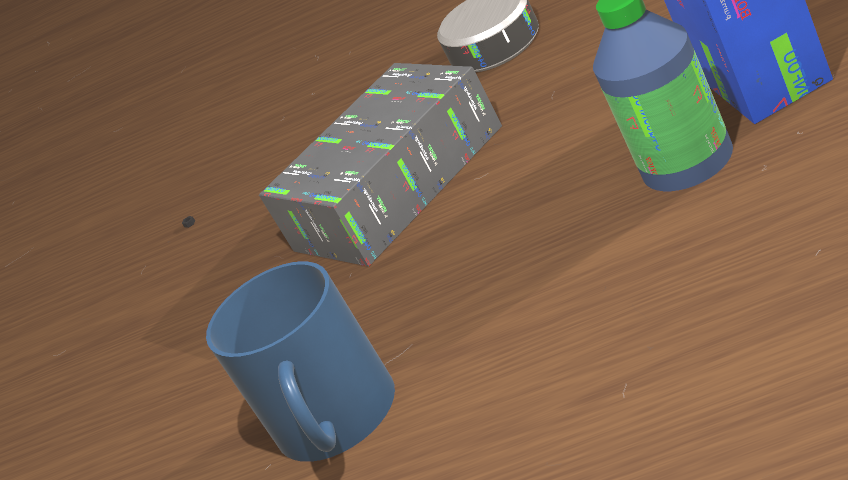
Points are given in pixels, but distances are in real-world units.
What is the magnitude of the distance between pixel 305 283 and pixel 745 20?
345 millimetres

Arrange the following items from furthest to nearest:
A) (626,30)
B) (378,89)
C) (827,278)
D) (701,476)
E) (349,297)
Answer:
1. (378,89)
2. (349,297)
3. (626,30)
4. (827,278)
5. (701,476)

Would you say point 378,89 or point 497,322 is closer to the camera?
point 497,322

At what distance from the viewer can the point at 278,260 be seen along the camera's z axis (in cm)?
121.6

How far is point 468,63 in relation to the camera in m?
1.311

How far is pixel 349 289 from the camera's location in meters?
1.135

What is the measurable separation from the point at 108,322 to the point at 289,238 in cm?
17.8

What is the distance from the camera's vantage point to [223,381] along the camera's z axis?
1113 millimetres

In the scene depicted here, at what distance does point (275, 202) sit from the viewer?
1.174 metres

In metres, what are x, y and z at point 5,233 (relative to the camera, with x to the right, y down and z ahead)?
(-0.409, -0.006, 1.492)

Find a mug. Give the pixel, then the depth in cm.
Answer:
(302,364), 94.8 cm

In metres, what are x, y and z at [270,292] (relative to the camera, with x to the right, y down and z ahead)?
(-0.102, 0.035, 1.017)

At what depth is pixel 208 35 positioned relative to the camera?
1.668 metres

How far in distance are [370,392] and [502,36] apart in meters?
0.423

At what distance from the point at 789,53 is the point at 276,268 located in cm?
38.1

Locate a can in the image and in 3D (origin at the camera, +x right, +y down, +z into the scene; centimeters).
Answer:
[487, 32], at (5.4, -17.5, 129.2)

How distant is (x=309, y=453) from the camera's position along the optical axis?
98.7 centimetres

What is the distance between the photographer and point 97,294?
4.287ft
